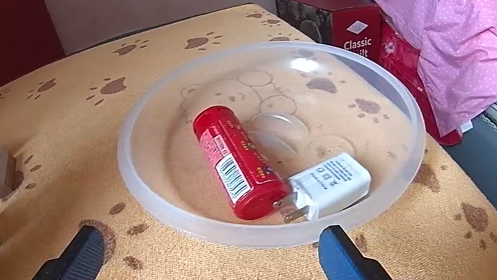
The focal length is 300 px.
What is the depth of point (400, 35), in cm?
105.6
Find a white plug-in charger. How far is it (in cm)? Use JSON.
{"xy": [330, 186], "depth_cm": 15.9}
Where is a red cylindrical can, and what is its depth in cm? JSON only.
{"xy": [253, 186], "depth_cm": 16.4}
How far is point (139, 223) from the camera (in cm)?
19.3
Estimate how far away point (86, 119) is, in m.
0.316
